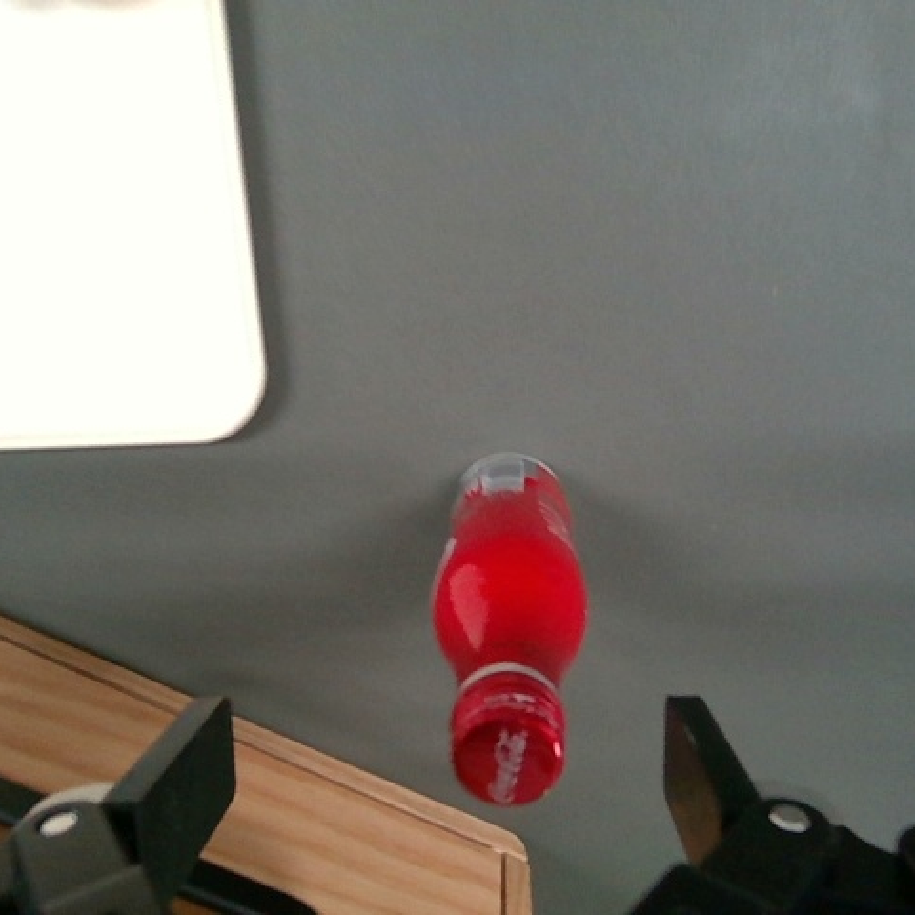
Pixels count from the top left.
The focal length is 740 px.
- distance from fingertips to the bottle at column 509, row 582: 6.7 cm
